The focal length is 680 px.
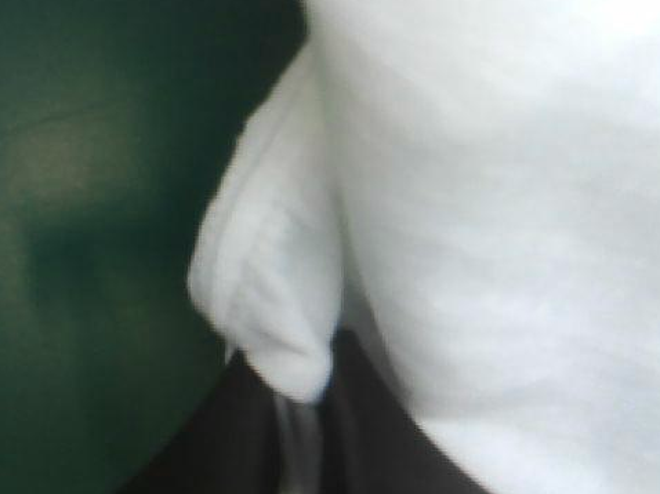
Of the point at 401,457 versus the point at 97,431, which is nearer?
the point at 401,457

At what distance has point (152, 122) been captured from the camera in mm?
94

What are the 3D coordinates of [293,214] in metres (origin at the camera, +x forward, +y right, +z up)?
(0.103, -0.006, 0.005)

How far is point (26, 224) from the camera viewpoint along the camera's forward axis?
0.101m

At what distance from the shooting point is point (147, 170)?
96mm

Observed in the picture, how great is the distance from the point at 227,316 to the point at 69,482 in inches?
1.77

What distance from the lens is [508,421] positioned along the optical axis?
0.120 meters

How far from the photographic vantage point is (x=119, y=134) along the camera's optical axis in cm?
9.4

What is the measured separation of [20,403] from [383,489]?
6.9 cm

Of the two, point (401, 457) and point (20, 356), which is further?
point (20, 356)

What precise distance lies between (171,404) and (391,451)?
1.84 inches

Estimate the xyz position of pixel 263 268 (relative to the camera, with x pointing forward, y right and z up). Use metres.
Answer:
(0.102, -0.010, -0.003)

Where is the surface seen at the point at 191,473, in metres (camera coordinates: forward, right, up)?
(0.075, -0.015, -0.024)

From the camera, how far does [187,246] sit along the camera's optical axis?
0.340ft

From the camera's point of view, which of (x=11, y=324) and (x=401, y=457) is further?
(x=11, y=324)

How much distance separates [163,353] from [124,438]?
18mm

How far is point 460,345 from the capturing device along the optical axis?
0.111 metres

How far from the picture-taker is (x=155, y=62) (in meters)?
0.092

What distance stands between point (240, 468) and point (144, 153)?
1.77 inches

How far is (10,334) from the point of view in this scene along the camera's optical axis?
0.108m

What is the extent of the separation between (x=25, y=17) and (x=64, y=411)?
63 millimetres
